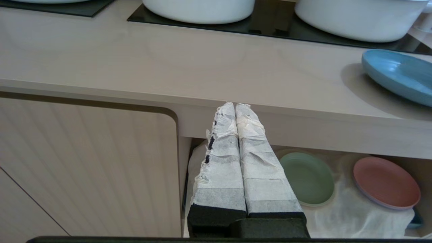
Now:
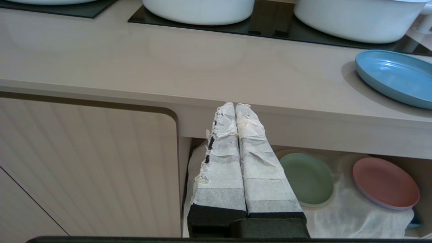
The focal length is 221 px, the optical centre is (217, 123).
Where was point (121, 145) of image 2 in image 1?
[120, 145]
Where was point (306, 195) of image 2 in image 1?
[306, 195]
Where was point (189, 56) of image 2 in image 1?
[189, 56]
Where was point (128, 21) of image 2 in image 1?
[127, 19]
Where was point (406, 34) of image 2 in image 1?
[408, 33]
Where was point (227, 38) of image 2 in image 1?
[227, 37]
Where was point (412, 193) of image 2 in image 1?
[413, 193]
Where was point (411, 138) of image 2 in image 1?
[413, 138]
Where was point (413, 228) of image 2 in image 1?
[413, 228]
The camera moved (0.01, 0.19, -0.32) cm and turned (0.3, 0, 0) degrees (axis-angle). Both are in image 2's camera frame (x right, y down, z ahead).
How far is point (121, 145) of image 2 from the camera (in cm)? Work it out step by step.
Same point in image 1: (120, 145)
Lens distortion: small
Without the rotation = (120, 145) rotated by (-0.3, 0, 0) degrees = (120, 146)
Shift in x = 120 − 121 = -1 px, too small to triangulate
Depth by eye ≈ 42.9 cm
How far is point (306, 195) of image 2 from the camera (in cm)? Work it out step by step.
Same point in image 1: (306, 195)
Lens distortion: small
Without the rotation = (306, 195) rotated by (-0.3, 0, 0) degrees = (306, 196)
Shift in y = 196 − 195 = 1 px, too small to triangulate
Depth by eye ≈ 72.9 cm
